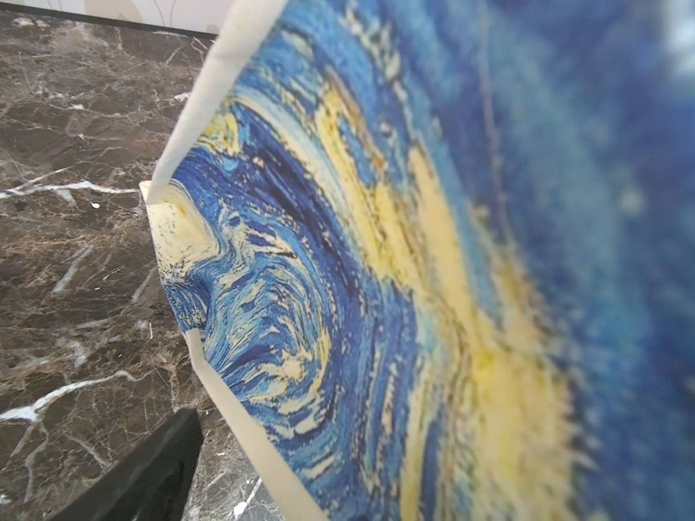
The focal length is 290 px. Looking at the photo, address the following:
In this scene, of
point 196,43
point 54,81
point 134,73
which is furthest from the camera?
point 196,43

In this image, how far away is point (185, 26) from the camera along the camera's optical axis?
1.255ft

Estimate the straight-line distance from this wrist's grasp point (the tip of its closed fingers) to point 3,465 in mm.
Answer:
247

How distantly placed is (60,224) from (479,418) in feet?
1.078

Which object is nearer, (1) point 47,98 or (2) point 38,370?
(2) point 38,370

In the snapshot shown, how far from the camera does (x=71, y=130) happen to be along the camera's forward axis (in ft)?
0.882

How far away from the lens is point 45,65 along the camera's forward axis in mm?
282

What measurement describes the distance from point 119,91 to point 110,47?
61 millimetres

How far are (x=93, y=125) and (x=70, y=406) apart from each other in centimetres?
23.9

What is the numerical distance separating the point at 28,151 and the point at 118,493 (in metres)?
0.330

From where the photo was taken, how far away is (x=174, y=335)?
0.793 ft

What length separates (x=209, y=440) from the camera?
22.5 cm

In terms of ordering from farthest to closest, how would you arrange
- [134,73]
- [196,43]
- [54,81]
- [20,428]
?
[196,43], [134,73], [54,81], [20,428]

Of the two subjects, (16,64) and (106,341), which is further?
(16,64)

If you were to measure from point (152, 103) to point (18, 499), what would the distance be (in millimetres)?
328

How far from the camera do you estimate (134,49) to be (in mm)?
324

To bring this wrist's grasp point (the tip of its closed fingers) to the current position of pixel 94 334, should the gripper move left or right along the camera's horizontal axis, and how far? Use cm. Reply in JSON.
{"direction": "left", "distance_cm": 19.5}

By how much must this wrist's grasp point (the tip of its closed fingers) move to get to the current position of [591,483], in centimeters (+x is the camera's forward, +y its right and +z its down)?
(1.0, 8.8, 2.4)

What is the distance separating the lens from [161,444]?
74mm

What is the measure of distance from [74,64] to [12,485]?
349mm

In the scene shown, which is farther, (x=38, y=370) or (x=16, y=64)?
(x=16, y=64)

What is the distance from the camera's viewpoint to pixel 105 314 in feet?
0.752

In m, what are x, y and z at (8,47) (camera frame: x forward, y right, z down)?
(0.275, -0.331, -0.195)

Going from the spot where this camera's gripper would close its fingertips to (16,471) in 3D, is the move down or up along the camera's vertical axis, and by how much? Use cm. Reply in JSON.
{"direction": "down", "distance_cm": 7.8}

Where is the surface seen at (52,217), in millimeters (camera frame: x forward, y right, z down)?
(239, -249, -34)

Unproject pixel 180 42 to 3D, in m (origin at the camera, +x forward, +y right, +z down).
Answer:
(0.352, -0.205, -0.250)

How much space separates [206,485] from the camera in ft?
0.706
